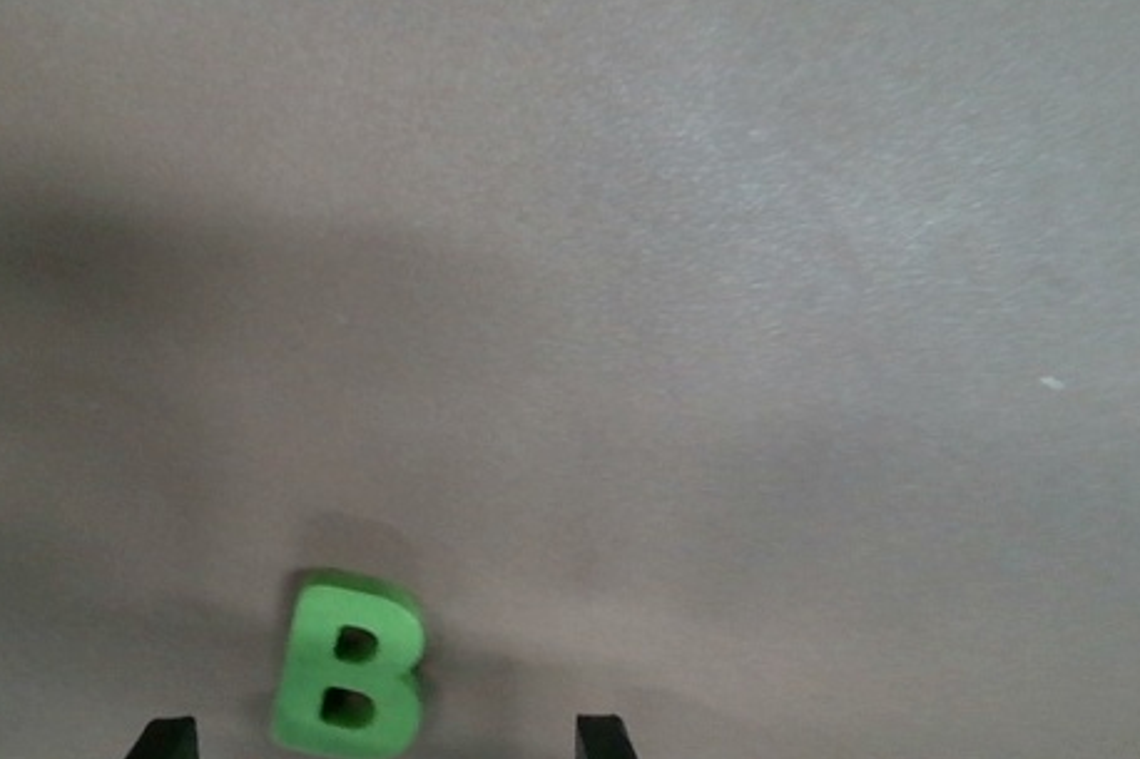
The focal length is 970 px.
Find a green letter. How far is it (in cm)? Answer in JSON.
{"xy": [352, 690], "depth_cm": 17.2}
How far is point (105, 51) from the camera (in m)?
0.154
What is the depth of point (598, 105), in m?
0.156
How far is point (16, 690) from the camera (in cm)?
17.4
